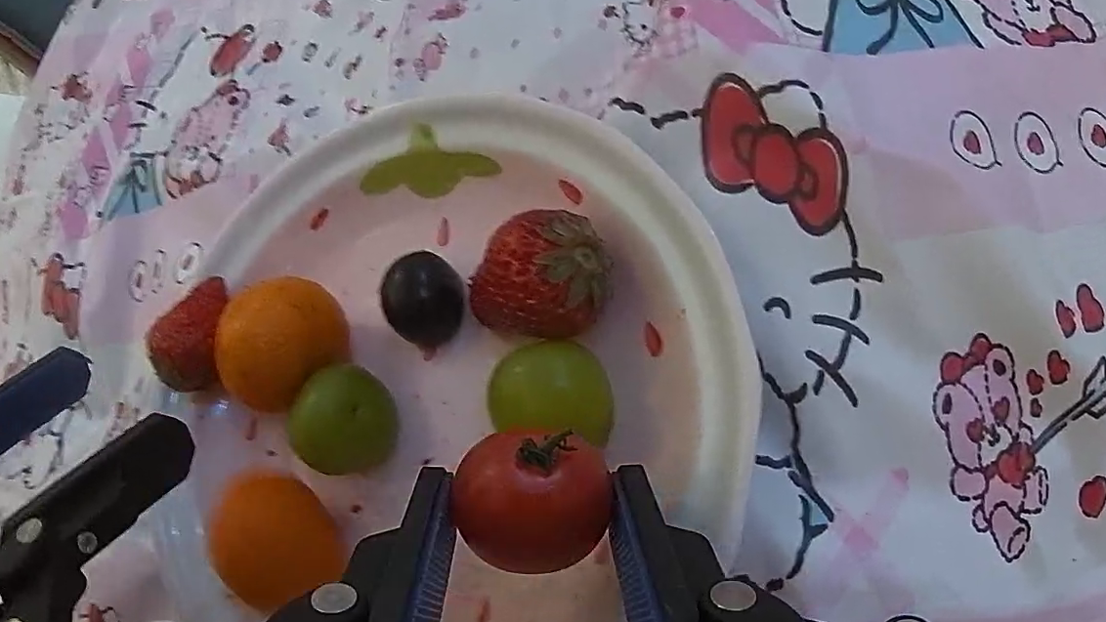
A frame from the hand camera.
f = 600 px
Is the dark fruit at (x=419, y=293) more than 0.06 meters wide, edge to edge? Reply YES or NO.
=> NO
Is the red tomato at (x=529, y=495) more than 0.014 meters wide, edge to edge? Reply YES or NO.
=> YES
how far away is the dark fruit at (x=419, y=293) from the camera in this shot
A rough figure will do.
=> about 0.17 meters
